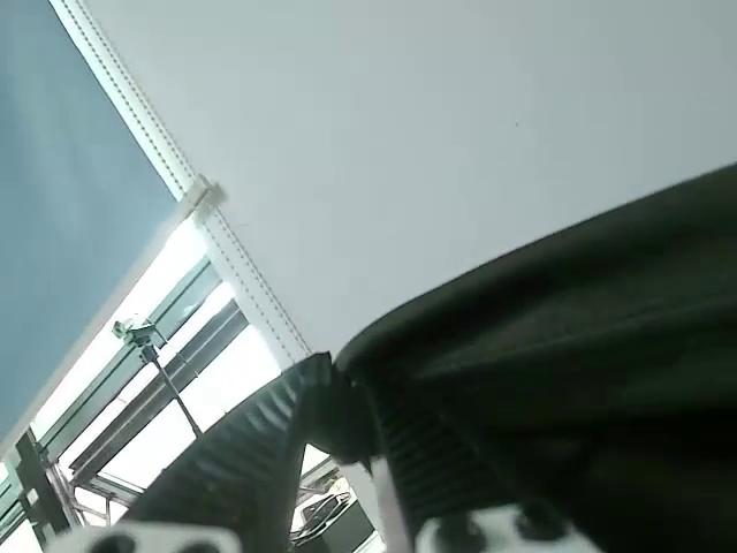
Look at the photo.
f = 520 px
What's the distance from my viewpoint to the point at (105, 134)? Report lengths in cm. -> I'd say 70.9cm.
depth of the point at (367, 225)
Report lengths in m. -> Depth: 0.478m.
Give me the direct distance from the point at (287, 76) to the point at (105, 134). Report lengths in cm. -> Around 34.2cm.
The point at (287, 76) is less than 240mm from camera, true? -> no
